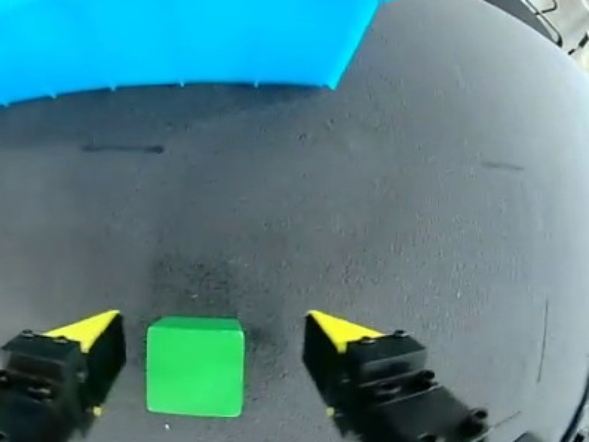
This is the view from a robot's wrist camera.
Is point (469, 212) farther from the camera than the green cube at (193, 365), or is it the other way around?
That would be point (469, 212).
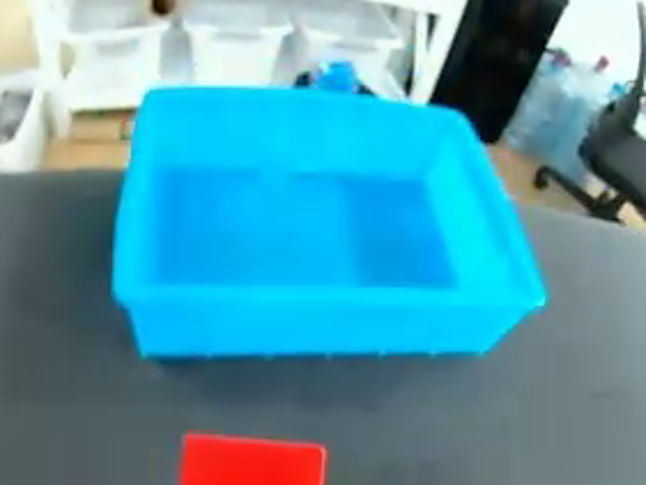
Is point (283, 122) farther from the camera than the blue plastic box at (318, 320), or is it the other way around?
That would be point (283, 122).
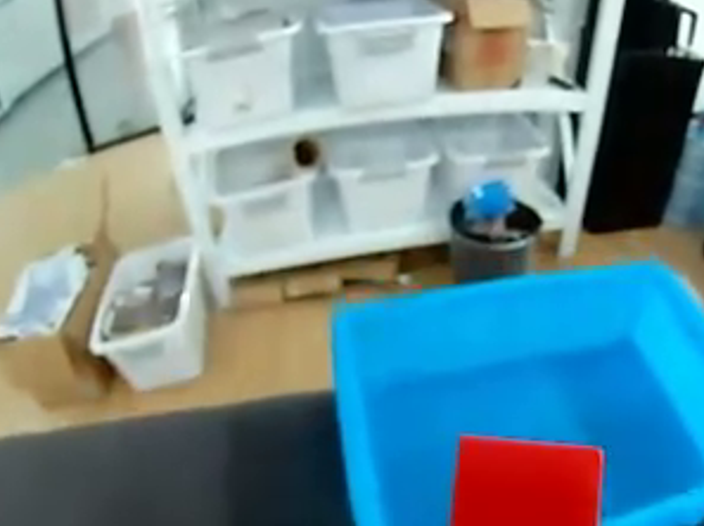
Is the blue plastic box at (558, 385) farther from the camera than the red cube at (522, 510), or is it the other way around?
That would be the blue plastic box.
